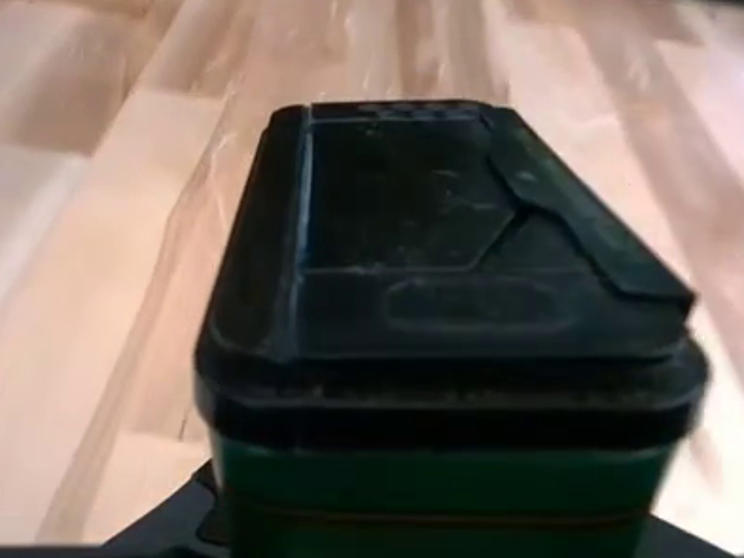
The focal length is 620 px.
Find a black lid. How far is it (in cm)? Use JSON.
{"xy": [449, 313], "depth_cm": 5.1}
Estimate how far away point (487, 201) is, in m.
0.064
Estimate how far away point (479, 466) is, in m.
0.047
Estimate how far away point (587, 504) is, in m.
0.048
